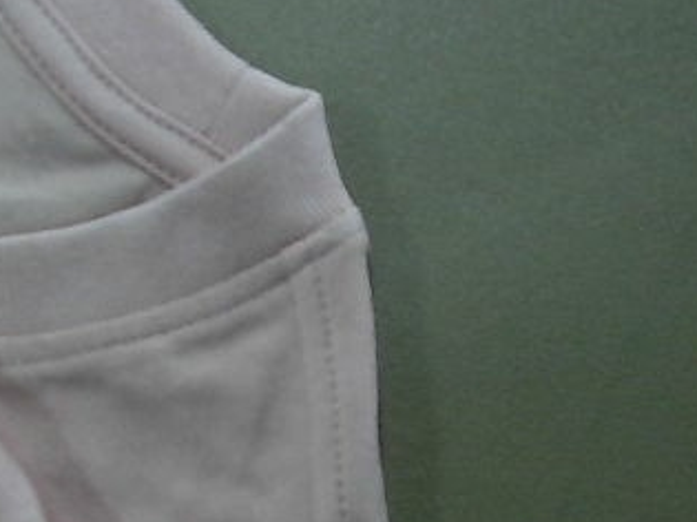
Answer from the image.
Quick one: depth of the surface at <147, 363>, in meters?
0.16m

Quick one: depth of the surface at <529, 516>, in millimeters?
152mm

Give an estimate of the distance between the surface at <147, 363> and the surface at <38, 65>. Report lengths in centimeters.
5cm

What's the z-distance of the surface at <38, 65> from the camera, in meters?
0.17m

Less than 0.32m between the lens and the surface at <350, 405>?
yes

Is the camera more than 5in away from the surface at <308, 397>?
yes

